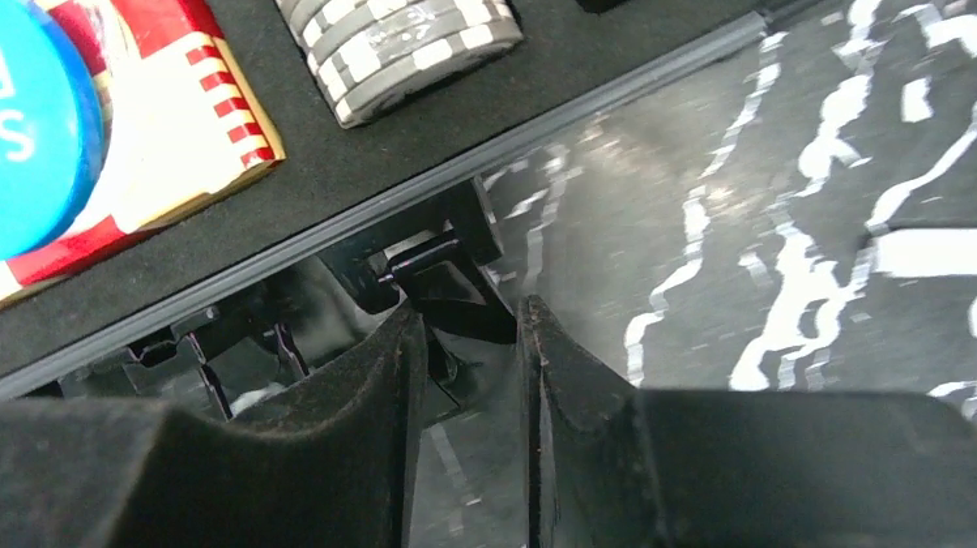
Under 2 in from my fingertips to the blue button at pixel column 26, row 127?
No.
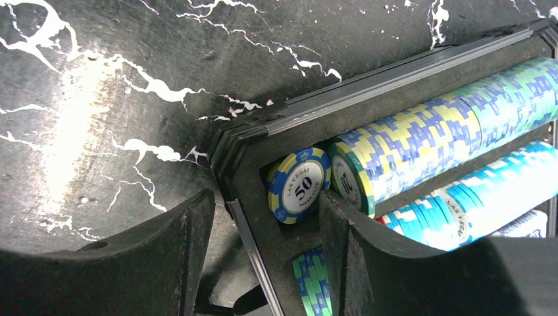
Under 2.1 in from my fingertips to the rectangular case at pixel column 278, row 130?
Yes.
